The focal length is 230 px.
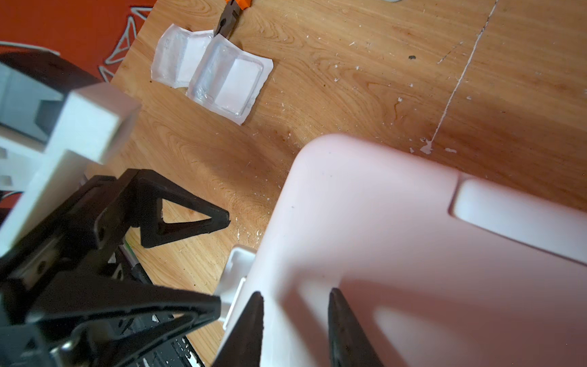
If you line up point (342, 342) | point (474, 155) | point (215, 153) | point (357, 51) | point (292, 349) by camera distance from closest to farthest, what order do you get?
point (342, 342), point (292, 349), point (474, 155), point (357, 51), point (215, 153)

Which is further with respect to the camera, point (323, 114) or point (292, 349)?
point (323, 114)

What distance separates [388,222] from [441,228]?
0.060 feet

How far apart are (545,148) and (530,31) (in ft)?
0.338

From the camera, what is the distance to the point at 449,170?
87mm

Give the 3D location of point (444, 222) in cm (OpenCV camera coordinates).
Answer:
(5.5, 1.3, 8.3)

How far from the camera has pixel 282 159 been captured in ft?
0.913

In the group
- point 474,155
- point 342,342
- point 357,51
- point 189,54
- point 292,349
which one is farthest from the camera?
point 189,54

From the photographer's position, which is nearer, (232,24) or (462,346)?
(462,346)

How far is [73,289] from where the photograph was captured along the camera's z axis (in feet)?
0.380

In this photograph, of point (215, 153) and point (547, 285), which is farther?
point (215, 153)

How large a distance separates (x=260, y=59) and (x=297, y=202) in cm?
27.0

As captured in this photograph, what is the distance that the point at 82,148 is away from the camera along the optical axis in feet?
0.359

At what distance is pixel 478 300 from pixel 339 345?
0.164ft

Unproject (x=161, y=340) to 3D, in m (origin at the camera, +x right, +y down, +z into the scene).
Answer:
(-0.080, 0.089, 0.145)

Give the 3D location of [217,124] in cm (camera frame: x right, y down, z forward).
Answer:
(-10.8, -7.9, 32.6)

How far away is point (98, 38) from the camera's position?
18.13 inches

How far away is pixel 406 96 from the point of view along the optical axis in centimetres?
23.2

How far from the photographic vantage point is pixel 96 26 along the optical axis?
0.449 metres

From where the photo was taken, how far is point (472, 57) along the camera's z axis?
0.214m

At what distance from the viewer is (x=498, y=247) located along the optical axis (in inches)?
3.06

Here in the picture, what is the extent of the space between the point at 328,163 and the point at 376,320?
0.192 feet
